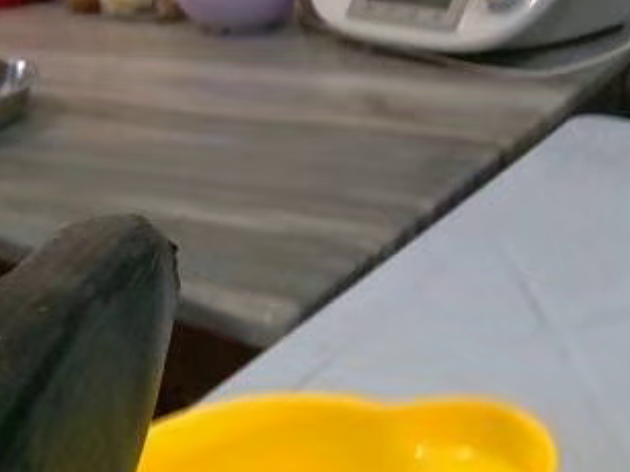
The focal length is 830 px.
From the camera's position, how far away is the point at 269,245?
0.439 meters

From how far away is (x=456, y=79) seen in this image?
27.22 inches

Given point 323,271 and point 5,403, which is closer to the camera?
point 5,403

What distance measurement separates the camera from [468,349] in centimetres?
33.8

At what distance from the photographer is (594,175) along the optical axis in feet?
1.637

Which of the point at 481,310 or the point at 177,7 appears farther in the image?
the point at 177,7

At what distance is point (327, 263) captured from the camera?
16.35 inches

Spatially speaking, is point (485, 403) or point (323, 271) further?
point (323, 271)

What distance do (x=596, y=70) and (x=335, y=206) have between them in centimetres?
34.4

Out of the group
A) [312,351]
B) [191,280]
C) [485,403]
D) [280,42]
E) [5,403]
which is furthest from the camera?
[280,42]

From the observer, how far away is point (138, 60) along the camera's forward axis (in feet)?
2.663

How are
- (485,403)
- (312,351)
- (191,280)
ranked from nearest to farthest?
1. (485,403)
2. (312,351)
3. (191,280)

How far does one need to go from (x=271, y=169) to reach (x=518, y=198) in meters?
0.156

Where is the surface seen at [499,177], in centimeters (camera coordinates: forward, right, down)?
(50.5, 11.4, -3.6)

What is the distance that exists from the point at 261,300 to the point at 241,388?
6.5cm

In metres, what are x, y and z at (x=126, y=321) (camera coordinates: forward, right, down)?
(0.085, -0.018, 0.008)

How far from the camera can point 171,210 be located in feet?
1.589

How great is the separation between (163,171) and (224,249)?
12.3cm

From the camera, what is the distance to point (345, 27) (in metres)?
0.778

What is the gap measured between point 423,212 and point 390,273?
0.073 metres

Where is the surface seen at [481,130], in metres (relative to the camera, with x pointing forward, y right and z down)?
(0.572, 0.116, -0.073)

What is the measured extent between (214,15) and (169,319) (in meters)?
0.806

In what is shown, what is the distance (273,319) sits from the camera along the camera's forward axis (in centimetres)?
37.6
